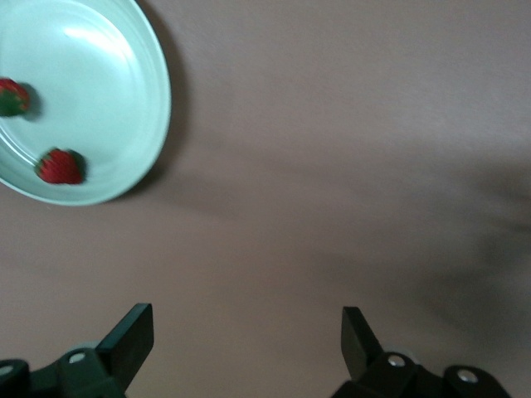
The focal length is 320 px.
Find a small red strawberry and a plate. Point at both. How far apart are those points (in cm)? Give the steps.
Small red strawberry: pixel (60, 166), depth ~ 27.3 cm
Plate: pixel (87, 57), depth ~ 26.8 cm
Difference across the image ~ 9.4 cm
Depth difference = 27.3 - 26.8 = 0.5 cm
Distance = sqrt(difference across the image**2 + depth difference**2) = sqrt(9.4**2 + 0.5**2) = 9.4 cm
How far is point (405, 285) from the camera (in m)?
0.32
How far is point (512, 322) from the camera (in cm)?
33.0
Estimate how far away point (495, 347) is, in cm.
34.1
